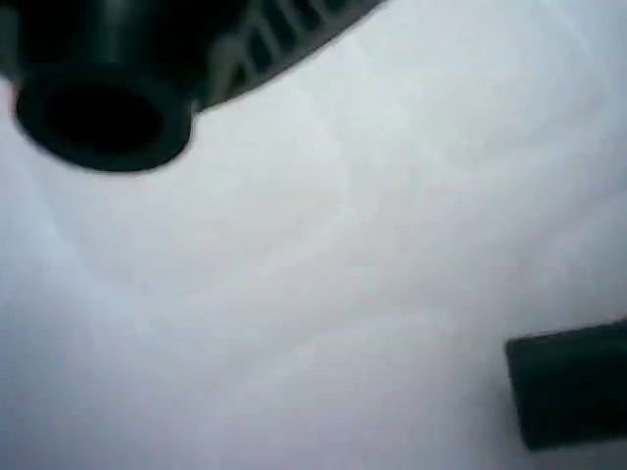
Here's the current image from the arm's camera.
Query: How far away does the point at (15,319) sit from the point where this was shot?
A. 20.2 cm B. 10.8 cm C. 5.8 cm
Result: A.
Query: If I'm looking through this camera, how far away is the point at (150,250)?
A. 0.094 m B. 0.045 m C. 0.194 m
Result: C.
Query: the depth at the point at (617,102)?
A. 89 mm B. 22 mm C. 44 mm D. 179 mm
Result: D.
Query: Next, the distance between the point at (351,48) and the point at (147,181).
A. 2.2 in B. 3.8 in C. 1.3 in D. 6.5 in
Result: B.
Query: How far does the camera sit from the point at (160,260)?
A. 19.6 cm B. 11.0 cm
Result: A.
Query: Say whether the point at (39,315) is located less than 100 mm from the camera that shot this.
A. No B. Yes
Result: A.
